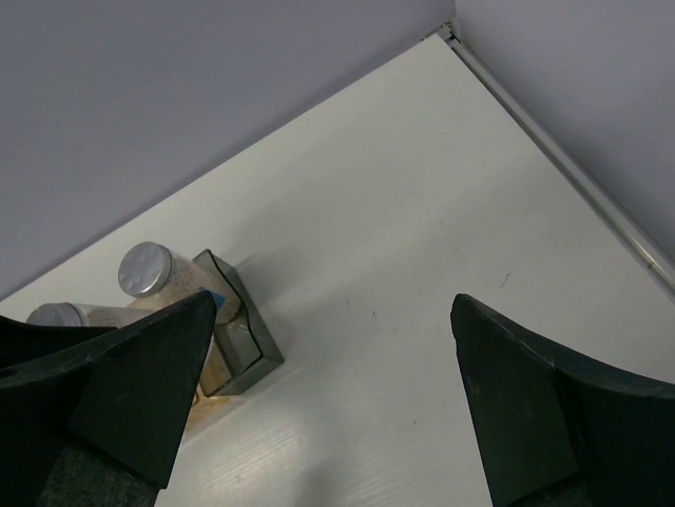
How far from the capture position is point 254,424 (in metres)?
0.480

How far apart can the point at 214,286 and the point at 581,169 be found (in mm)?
462

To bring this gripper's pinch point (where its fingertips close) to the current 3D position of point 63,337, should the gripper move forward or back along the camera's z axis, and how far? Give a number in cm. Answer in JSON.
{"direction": "forward", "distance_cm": 11.2}

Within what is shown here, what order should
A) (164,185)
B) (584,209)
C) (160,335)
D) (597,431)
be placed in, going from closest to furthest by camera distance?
1. (597,431)
2. (160,335)
3. (584,209)
4. (164,185)

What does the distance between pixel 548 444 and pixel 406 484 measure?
389 mm

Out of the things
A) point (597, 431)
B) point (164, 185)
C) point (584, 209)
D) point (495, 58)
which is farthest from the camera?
point (164, 185)

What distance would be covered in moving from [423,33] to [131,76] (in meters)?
0.403

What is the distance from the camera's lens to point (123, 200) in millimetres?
619

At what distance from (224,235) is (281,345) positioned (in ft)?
0.610

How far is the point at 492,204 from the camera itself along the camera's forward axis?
1.595ft

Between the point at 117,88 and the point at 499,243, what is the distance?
478mm

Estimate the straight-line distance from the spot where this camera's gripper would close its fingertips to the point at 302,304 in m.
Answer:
0.371

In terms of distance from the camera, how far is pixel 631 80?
0.373 m

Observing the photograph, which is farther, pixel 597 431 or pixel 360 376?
pixel 360 376

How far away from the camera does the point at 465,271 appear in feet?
1.536

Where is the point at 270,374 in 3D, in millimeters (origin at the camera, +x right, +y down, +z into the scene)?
(-90, 147, 495)

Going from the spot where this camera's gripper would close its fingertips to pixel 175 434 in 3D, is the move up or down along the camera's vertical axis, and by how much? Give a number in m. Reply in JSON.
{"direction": "down", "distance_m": 0.034}

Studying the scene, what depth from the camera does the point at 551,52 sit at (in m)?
0.455

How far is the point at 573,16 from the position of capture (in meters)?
0.393

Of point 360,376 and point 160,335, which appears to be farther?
point 360,376

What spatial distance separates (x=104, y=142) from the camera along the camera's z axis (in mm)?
529

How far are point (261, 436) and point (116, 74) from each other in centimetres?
44.5

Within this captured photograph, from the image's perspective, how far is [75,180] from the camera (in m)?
0.556

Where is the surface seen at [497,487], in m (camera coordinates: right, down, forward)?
(0.039, 0.060, 0.105)

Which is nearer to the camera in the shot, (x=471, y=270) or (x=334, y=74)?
(x=471, y=270)

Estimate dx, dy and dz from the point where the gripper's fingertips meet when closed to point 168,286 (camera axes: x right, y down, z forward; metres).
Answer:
(-0.175, 0.017, 0.269)

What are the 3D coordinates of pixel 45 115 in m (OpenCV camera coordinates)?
(-0.345, -0.156, 0.471)
